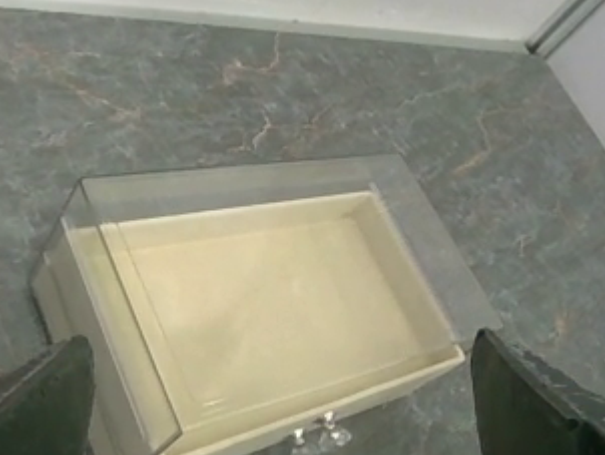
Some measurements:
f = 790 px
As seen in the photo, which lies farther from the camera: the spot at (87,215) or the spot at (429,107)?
the spot at (429,107)
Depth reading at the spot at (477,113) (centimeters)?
approximately 82.9 cm
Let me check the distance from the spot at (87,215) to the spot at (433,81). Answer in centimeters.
approximately 51.6 cm
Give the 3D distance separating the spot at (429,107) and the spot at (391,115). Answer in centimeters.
approximately 6.3 cm
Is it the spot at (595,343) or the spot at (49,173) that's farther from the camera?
the spot at (595,343)
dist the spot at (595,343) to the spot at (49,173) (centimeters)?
approximately 49.3 cm
